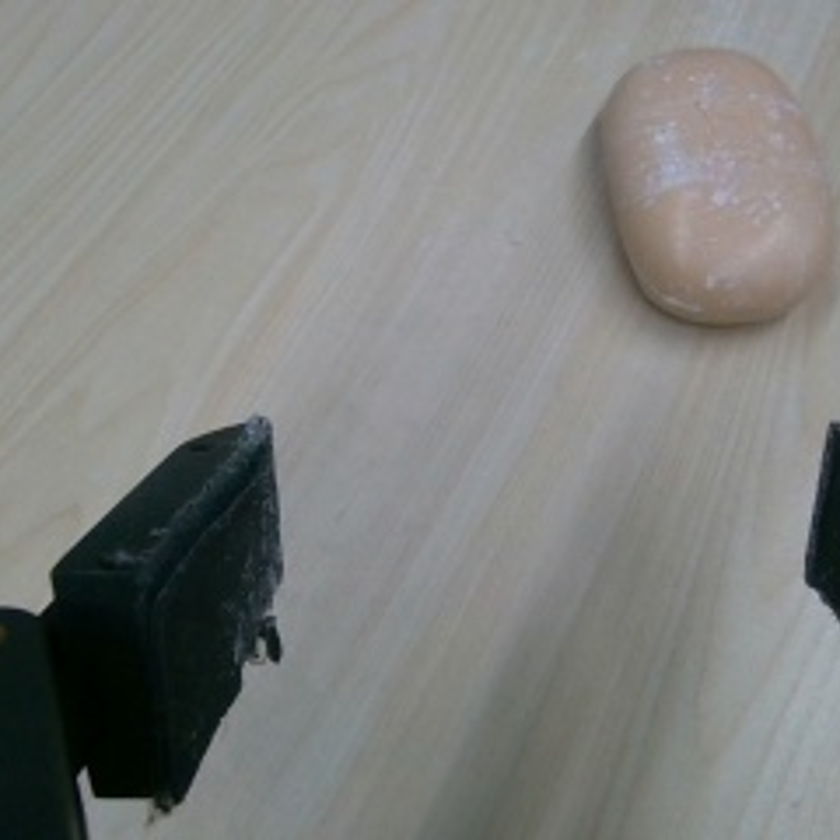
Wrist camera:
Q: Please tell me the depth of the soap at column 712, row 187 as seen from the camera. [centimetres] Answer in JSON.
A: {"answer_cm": 19.5}
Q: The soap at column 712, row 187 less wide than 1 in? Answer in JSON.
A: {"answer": false}
